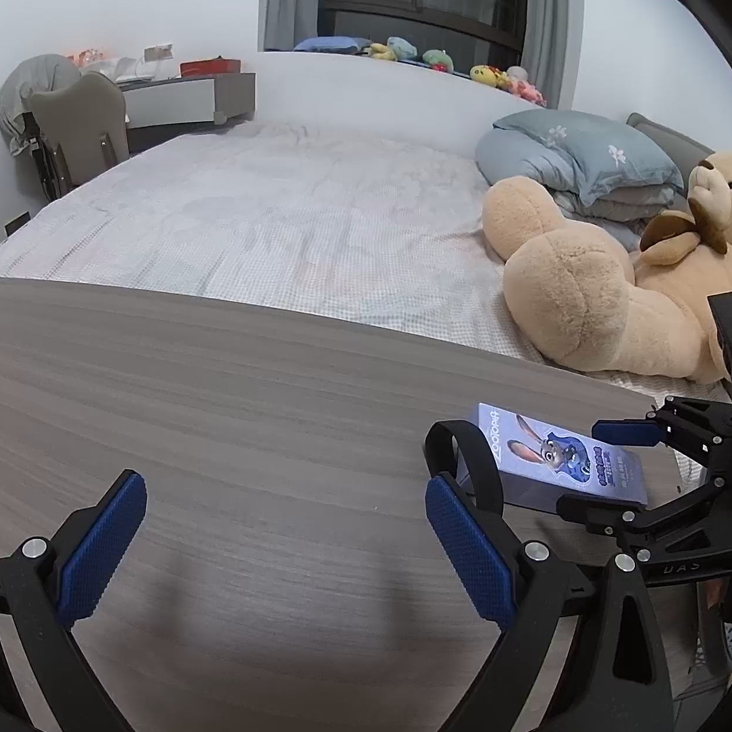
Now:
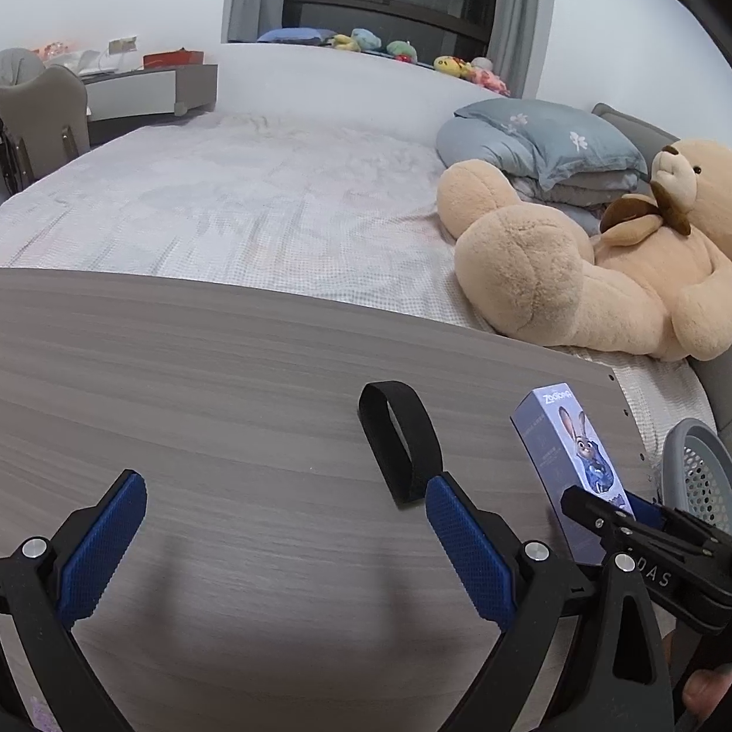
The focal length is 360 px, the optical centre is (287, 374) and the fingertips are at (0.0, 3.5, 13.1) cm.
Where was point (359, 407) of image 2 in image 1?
[425, 445]
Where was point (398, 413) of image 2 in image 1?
[465, 452]
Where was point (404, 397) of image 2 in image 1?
[472, 437]
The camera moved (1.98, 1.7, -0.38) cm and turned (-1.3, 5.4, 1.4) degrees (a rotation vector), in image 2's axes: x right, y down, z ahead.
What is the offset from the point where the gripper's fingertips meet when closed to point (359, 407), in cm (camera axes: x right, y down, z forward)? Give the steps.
Same point in image 1: (425, 445)
Lens distortion: too large to triangulate
Depth by eye ≈ 20.9 cm
Right of the camera = (x - centre x) * depth / focal length = (359 - 287) * 20.9 / 360 = 4.2 cm
Down from the camera = (y - centre y) * depth / focal length = (407 - 374) * 20.9 / 360 = 1.9 cm
Offset = (right, down, depth) - fingertips = (4.2, 1.9, 20.9) - (0.0, 3.5, 13.1) = (4.2, -1.6, 7.8) cm
Would closing now pinch that exact spot? no
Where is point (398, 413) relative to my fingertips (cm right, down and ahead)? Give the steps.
Same point in image 1: (465, 452)
Lens distortion: too large to triangulate
Depth by eye ≈ 17.2 cm
Right of the camera ≈ 5.5 cm
Down from the camera ≈ 1.9 cm
Offset = (right, down, depth) - fingertips = (5.5, 1.9, 17.2) - (0.0, 3.5, 13.1) = (5.5, -1.6, 4.1) cm
Would closing now pinch that exact spot? no
